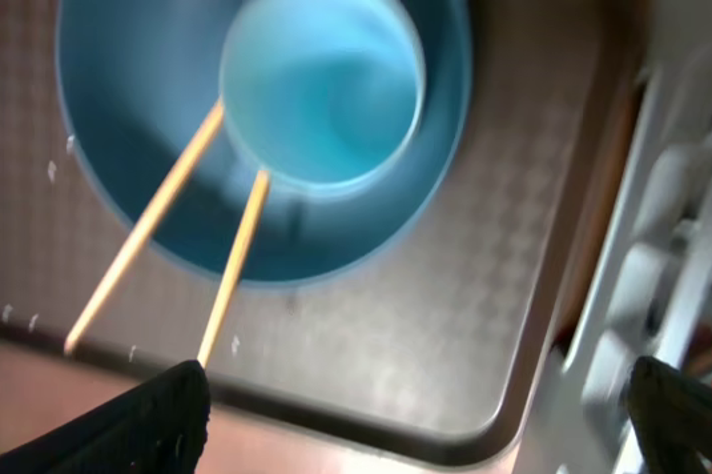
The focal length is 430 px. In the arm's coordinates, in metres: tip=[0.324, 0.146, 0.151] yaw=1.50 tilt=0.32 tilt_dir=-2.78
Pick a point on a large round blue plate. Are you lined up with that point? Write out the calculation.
Large round blue plate: at (139, 45)
Spot straight below the gripper: (447, 260)
Error right in the image ~ -0.168 m
Error up in the image ~ 0.118 m
Image right, in the arm's axes = (cos(yaw), sin(yaw)) = (cos(1.50), sin(1.50)) = (0.071, 0.997)
Image up, in the arm's axes = (-sin(yaw), cos(yaw)) = (-0.997, 0.071)
Move = error right * image right + error up * image up = -0.168 * (0.071, 0.997) + 0.118 * (-0.997, 0.071) = (-0.130, -0.159) m
Target = tip + move = (0.324, 0.146) + (-0.130, -0.159) = (0.194, -0.013) m
Distance to move = sqrt((-0.130)**2 + (-0.159)**2) = 0.205 m
Lined up (within 0.02 m)? 0.205 >= 0.02, so no
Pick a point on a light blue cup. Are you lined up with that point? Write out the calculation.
Light blue cup: at (322, 61)
Spot straight below the gripper: (447, 260)
Error right in the image ~ -0.064 m
Error up in the image ~ 0.107 m
Image right, in the arm's axes = (cos(yaw), sin(yaw)) = (cos(1.50), sin(1.50)) = (0.071, 0.997)
Image up, in the arm's axes = (-sin(yaw), cos(yaw)) = (-0.997, 0.071)
Move = error right * image right + error up * image up = -0.064 * (0.071, 0.997) + 0.107 * (-0.997, 0.071) = (-0.111, -0.056) m
Target = tip + move = (0.324, 0.146) + (-0.111, -0.056) = (0.213, 0.090) m
Distance to move = sqrt((-0.111)**2 + (-0.056)**2) = 0.124 m
Lined up (within 0.02 m)? 0.124 >= 0.02, so no
